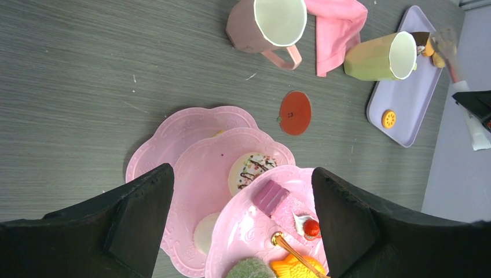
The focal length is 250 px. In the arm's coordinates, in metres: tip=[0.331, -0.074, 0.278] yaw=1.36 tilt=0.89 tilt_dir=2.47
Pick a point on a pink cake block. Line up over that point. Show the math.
Pink cake block: at (290, 207)
Going straight down, the gripper lands at: (162, 137)
Offset right in the picture ≈ 0.060 m
Offset up in the picture ≈ -0.042 m
Picture right, in the arm's axes = (cos(yaw), sin(yaw)) = (cos(1.36), sin(1.36)) = (0.209, 0.978)
Picture up, in the arm's axes = (-sin(yaw), cos(yaw)) = (-0.978, 0.209)
Move = offset right × picture right + offset up × picture up = 0.060 × (0.209, 0.978) + (-0.042) × (-0.978, 0.209) = (0.054, 0.050) m
Target = tip + move = (0.331, -0.074) + (0.054, 0.050) = (0.385, -0.024) m
Length of the move = √(0.054² + 0.050²) = 0.074 m
Lined up already (within 0.02 m)? 0.074 ≥ 0.02, so no
